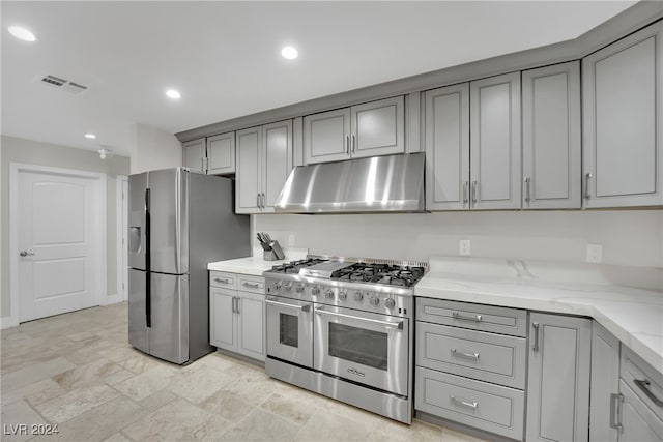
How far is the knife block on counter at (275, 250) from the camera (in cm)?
319.3
